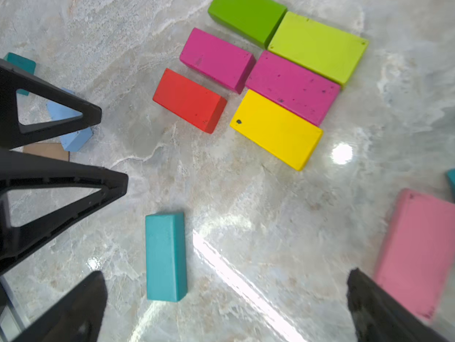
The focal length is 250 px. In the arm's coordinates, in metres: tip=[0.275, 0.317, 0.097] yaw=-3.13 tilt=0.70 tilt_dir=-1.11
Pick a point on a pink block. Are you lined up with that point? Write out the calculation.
Pink block: pixel (427, 224)
Going straight down, the gripper lands at: (275, 237)
Offset right in the picture ≈ 0.088 m
Offset up in the picture ≈ 0.015 m
Picture right, in the arm's axes = (cos(yaw), sin(yaw)) = (cos(-3.13), sin(-3.13)) = (-1.000, -0.012)
Picture up, in the arm's axes = (-sin(yaw), cos(yaw)) = (0.012, -1.000)
Move = offset right * picture right + offset up * picture up = 0.088 * (-1.000, -0.012) + 0.015 * (0.012, -1.000) = (-0.088, -0.016) m
Goal = tip + move = (0.275, 0.317) + (-0.088, -0.016) = (0.187, 0.301) m
Length of the move = sqrt((-0.088)^2 + (-0.016)^2) = 0.089 m
Lined up (within 0.02 m)? 0.089 >= 0.02, so no
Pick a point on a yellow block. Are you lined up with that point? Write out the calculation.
Yellow block: pixel (276, 128)
Going straight down, the gripper lands at: (275, 237)
Offset right in the picture ≈ 0.006 m
Offset up in the picture ≈ 0.071 m
Picture right, in the arm's axes = (cos(yaw), sin(yaw)) = (cos(-3.13), sin(-3.13)) = (-1.000, -0.012)
Picture up, in the arm's axes = (-sin(yaw), cos(yaw)) = (0.012, -1.000)
Move = offset right * picture right + offset up * picture up = 0.006 * (-1.000, -0.012) + 0.071 * (0.012, -1.000) = (-0.005, -0.071) m
Goal = tip + move = (0.275, 0.317) + (-0.005, -0.071) = (0.270, 0.246) m
Length of the move = sqrt((-0.005)^2 + (-0.071)^2) = 0.071 m
Lined up (within 0.02 m)? 0.071 >= 0.02, so no
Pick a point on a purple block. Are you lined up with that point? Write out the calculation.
Purple block: pixel (305, 93)
Going straight down, the gripper lands at: (275, 237)
Offset right in the picture ≈ 0.026 m
Offset up in the picture ≈ 0.093 m
Picture right, in the arm's axes = (cos(yaw), sin(yaw)) = (cos(-3.13), sin(-3.13)) = (-1.000, -0.012)
Picture up, in the arm's axes = (-sin(yaw), cos(yaw)) = (0.012, -1.000)
Move = offset right * picture right + offset up * picture up = 0.026 * (-1.000, -0.012) + 0.093 * (0.012, -1.000) = (-0.025, -0.093) m
Goal = tip + move = (0.275, 0.317) + (-0.025, -0.093) = (0.250, 0.224) m
Length of the move = sqrt((-0.025)^2 + (-0.093)^2) = 0.096 m
Lined up (within 0.02 m)? 0.096 >= 0.02, so no
